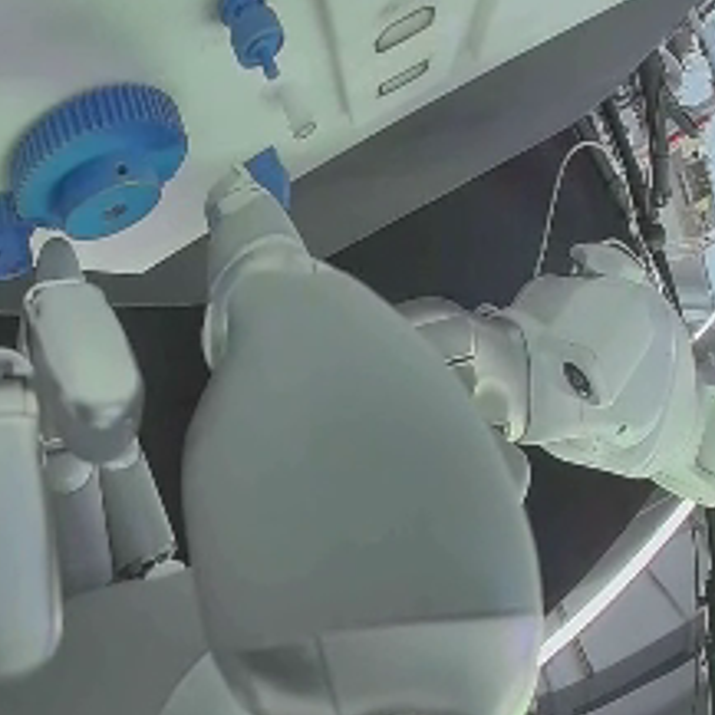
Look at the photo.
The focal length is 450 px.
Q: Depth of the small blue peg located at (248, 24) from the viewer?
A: 9.9 centimetres, roughly.
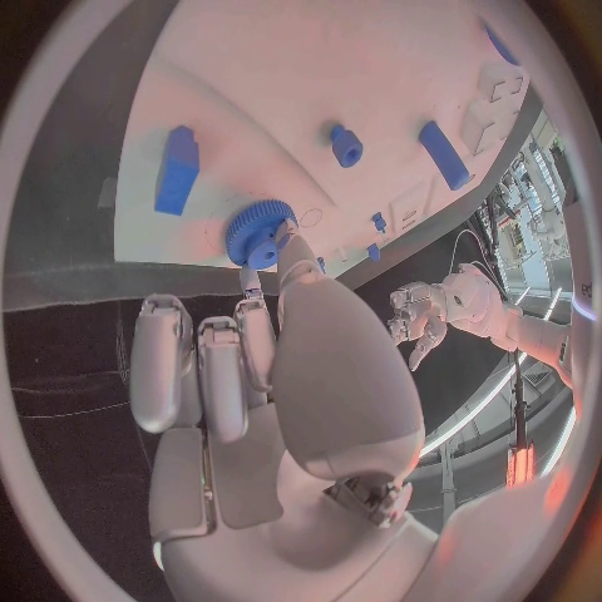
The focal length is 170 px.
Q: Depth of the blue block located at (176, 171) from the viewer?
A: 4.4 centimetres, roughly.
